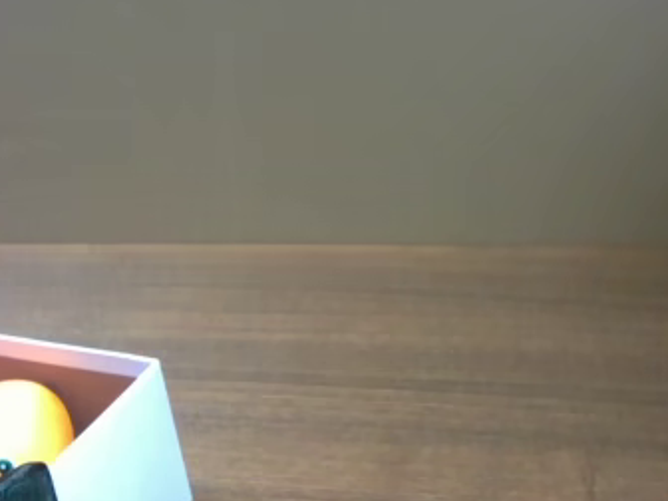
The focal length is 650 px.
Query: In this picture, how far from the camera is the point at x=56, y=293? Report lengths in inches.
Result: The camera is 23.4 in from the point at x=56, y=293.
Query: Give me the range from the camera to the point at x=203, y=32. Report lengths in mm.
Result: 588 mm.
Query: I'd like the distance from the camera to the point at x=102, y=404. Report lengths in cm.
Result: Looks like 33.3 cm.
